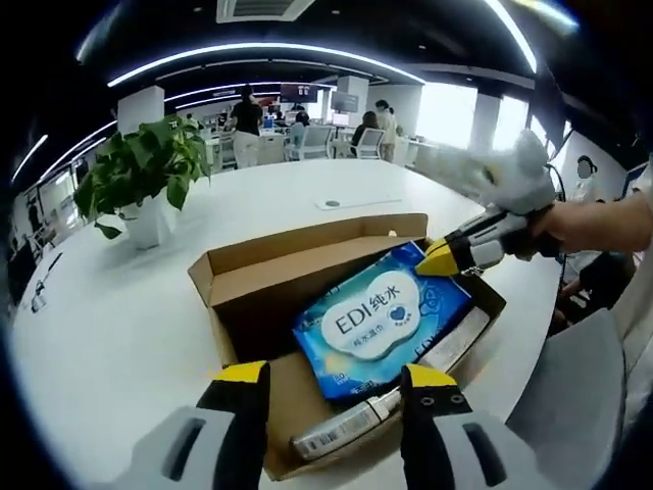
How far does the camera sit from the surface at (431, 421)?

~58mm.

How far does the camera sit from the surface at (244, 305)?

~191mm.

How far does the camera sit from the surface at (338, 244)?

~384mm.

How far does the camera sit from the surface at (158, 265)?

~329mm.

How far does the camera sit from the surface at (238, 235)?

~428mm.

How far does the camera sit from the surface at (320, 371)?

~188mm.

